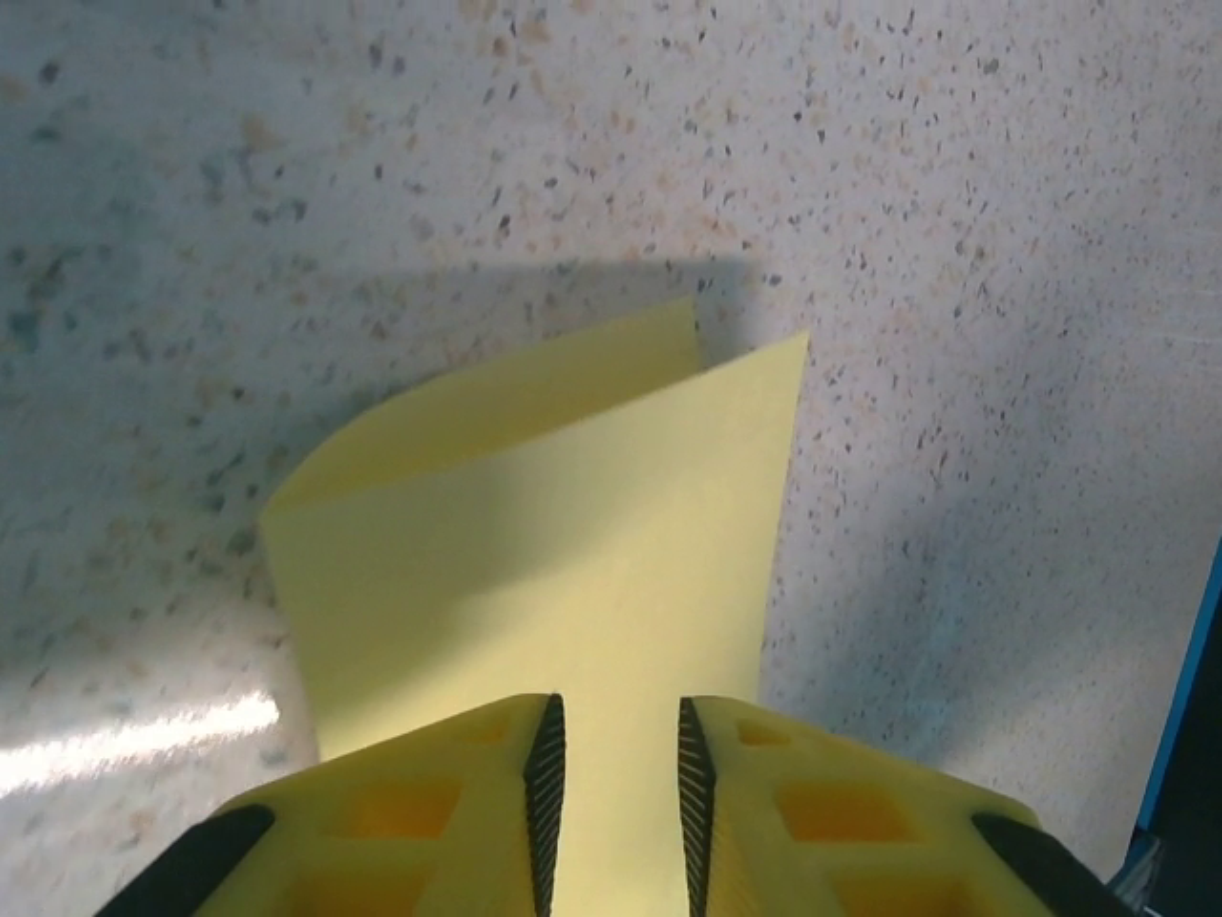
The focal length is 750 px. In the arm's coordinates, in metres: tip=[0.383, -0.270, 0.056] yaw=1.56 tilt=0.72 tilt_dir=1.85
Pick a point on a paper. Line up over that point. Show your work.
Paper: pixel (554, 516)
Going straight down, the gripper lands at: (458, 607)
Offset right in the image ≈ 0.020 m
Offset up in the image ≈ 0.012 m
Image right, in the arm's axes = (cos(yaw), sin(yaw)) = (cos(1.56), sin(1.56)) = (0.011, 1.000)
Image up, in the arm's axes = (-sin(yaw), cos(yaw)) = (-1.000, 0.011)
Move = offset right × image right + offset up × image up = 0.020 × (0.011, 1.000) + 0.012 × (-1.000, 0.011) = (-0.012, 0.020) m
Goal = tip + move = (0.383, -0.270) + (-0.012, 0.020) = (0.371, -0.250) m
Length of the move = √((-0.012)² + 0.020²) = 0.023 m
Lined up before the move (within 0.02 m)? 0.023 ≥ 0.02, so no
